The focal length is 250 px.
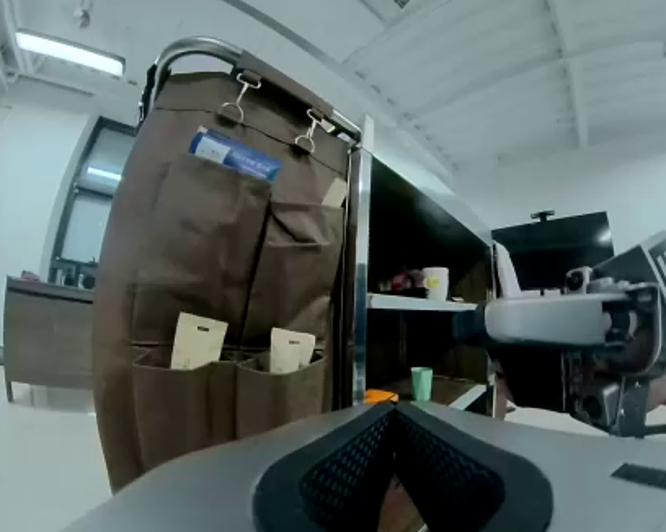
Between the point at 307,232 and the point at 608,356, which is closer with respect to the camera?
the point at 608,356

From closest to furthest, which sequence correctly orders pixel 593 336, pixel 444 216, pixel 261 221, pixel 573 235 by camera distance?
pixel 593 336
pixel 261 221
pixel 444 216
pixel 573 235

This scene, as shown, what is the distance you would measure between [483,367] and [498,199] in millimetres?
3651

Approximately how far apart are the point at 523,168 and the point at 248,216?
455.2 cm

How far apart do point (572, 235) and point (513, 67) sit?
2223 mm

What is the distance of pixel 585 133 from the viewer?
6.922ft

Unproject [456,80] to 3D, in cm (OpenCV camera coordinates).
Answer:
(127.5, -218.3, 222.9)

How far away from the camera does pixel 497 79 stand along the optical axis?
6.609 feet

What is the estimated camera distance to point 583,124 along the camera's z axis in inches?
78.75

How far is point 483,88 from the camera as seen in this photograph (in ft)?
7.25

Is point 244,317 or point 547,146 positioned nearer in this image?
point 244,317

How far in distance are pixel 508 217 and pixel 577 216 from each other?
108.6 cm

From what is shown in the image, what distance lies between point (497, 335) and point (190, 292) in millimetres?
268

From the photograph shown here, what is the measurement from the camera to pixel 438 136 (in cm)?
326.1

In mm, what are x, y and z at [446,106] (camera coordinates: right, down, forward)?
(1345, -2105, 2656)

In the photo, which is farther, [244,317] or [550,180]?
[550,180]

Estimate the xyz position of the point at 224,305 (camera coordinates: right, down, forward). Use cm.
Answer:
(-11.8, 4.2, 26.7)

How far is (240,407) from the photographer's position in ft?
0.81

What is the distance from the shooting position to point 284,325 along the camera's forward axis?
0.976 ft

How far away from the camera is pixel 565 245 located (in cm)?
228.2

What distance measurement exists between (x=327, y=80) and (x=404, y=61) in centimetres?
84.5

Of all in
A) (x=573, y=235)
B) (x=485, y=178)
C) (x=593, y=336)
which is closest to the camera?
(x=593, y=336)

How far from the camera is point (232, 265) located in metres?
0.26
